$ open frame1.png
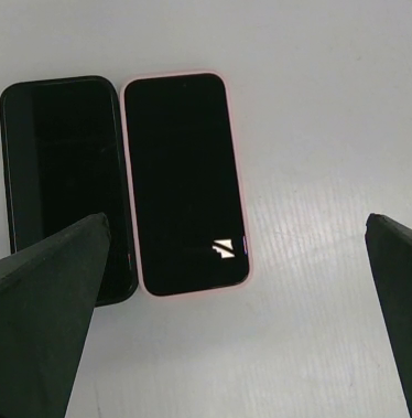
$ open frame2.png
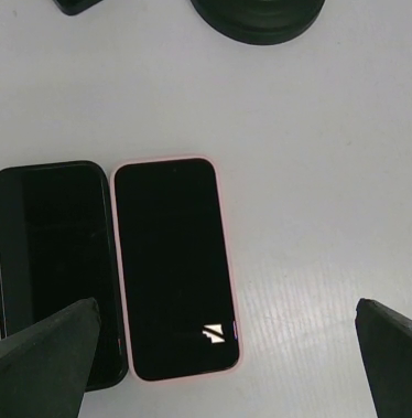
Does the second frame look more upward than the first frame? yes
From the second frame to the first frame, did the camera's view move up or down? down
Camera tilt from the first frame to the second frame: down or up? up
